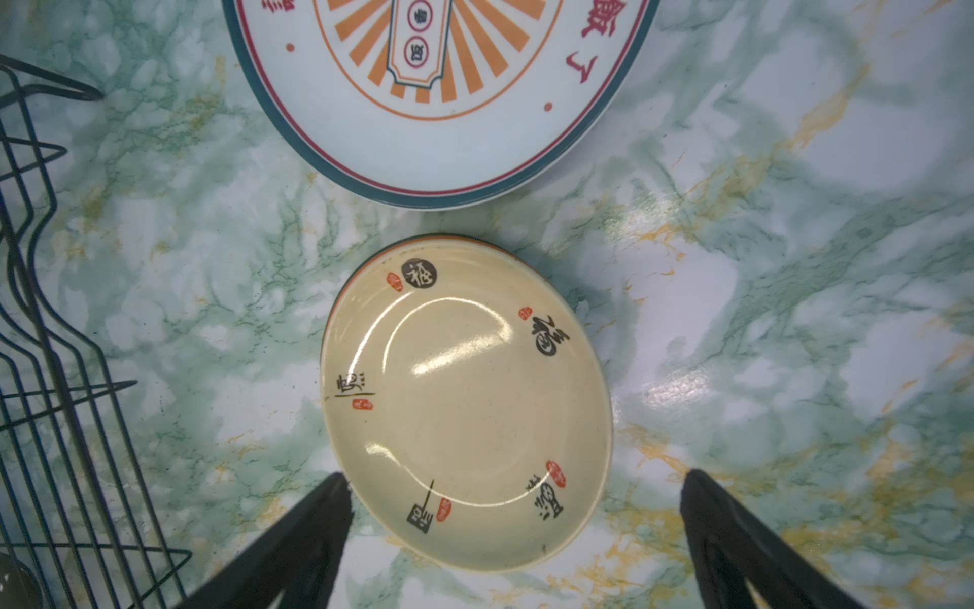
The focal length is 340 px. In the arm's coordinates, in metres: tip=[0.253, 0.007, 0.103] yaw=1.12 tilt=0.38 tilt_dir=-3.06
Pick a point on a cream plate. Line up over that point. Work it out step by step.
Cream plate: at (462, 407)
Spot straight below the gripper: (538, 388)
Error right in the image ≈ -0.041 m
Error up in the image ≈ -0.016 m
Image right, in the arm's axes = (cos(yaw), sin(yaw)) = (cos(1.12), sin(1.12)) = (0.436, 0.900)
Image up, in the arm's axes = (-sin(yaw), cos(yaw)) = (-0.900, 0.436)
Move = error right × image right + error up × image up = -0.041 × (0.436, 0.900) + (-0.016) × (-0.900, 0.436) = (-0.003, -0.044) m
Target = tip + move = (0.253, 0.007) + (-0.003, -0.044) = (0.250, -0.037) m
Length of the move = √((-0.003)² + (-0.044)²) = 0.044 m
Already lined up (within 0.02 m)? 0.044 ≥ 0.02, so no
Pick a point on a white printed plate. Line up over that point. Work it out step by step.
White printed plate: at (437, 79)
Spot straight below the gripper: (538, 388)
Error right in the image ≈ -0.043 m
Error up in the image ≈ 0.128 m
Image right, in the arm's axes = (cos(yaw), sin(yaw)) = (cos(1.12), sin(1.12)) = (0.436, 0.900)
Image up, in the arm's axes = (-sin(yaw), cos(yaw)) = (-0.900, 0.436)
Move = error right × image right + error up × image up = -0.043 × (0.436, 0.900) + 0.128 × (-0.900, 0.436) = (-0.134, 0.017) m
Target = tip + move = (0.253, 0.007) + (-0.134, 0.017) = (0.119, 0.024) m
Length of the move = √((-0.134)² + 0.017²) = 0.135 m
Already lined up (within 0.02 m)? 0.135 ≥ 0.02, so no
